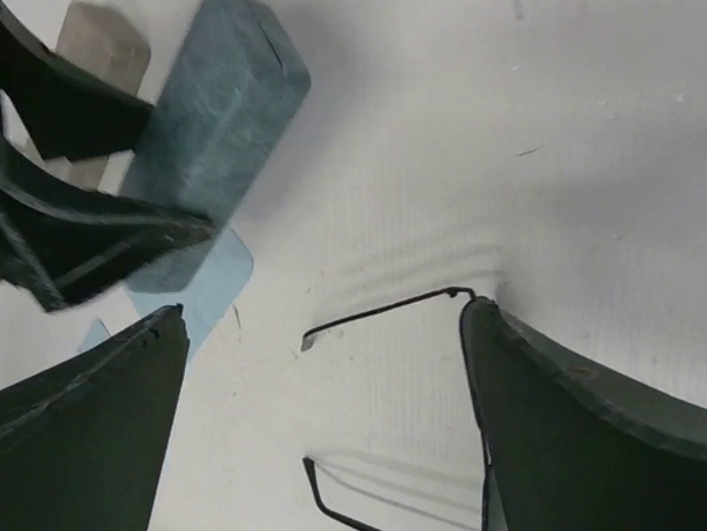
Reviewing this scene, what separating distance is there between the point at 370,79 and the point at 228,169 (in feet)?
0.34

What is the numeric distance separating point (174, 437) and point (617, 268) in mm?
369

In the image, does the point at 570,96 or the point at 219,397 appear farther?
the point at 219,397

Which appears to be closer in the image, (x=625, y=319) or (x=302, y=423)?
(x=625, y=319)

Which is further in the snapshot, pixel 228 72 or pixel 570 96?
pixel 570 96

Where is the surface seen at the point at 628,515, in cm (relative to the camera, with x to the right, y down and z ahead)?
(3.3, 3.0, 7.2)

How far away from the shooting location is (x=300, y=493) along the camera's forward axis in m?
0.41

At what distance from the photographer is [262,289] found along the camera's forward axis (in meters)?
0.40

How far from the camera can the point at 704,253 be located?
0.25 metres

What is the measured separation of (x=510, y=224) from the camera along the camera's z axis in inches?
11.55

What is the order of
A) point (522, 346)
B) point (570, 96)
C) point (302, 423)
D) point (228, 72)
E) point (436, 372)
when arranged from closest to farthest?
1. point (522, 346)
2. point (228, 72)
3. point (570, 96)
4. point (436, 372)
5. point (302, 423)

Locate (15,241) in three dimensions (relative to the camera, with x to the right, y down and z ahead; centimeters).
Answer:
(-13.4, -1.0, 22.4)

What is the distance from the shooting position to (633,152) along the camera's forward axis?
0.26m

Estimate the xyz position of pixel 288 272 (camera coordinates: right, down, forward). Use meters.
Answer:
(-0.043, 0.004, 0.381)

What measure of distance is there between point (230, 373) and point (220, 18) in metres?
0.26

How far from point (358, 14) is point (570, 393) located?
284 mm

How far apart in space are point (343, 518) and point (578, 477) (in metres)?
0.33

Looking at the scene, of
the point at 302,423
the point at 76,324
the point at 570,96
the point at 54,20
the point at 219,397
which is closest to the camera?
the point at 570,96

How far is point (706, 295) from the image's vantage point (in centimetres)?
25.1

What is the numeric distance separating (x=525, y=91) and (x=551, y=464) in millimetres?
221

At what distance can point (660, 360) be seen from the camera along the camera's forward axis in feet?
0.87

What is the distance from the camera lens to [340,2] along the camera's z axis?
32.6 cm

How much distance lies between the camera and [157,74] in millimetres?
422
